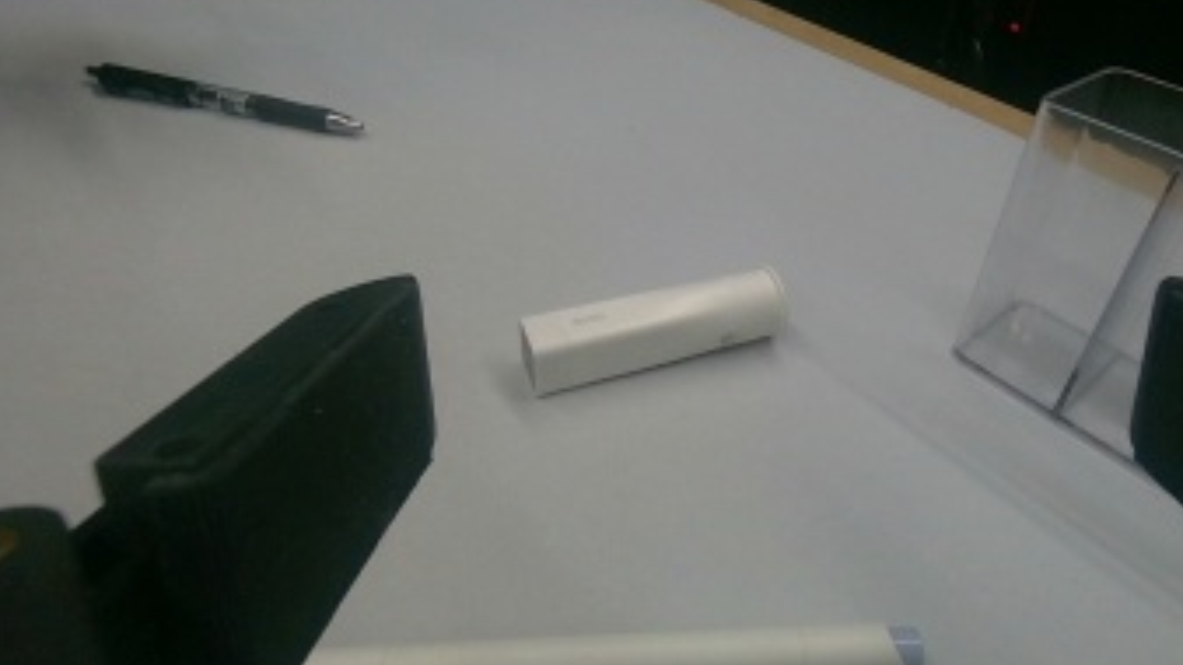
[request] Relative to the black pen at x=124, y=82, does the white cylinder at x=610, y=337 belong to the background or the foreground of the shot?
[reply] The foreground.
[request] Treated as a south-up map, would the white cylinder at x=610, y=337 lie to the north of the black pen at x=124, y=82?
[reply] Yes.
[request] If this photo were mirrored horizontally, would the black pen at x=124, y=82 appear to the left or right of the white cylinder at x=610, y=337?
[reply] Right.
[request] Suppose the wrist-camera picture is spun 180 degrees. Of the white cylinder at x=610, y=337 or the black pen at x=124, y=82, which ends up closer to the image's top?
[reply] The white cylinder.
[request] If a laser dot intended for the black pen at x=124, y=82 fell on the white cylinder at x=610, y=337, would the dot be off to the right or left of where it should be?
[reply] Right.
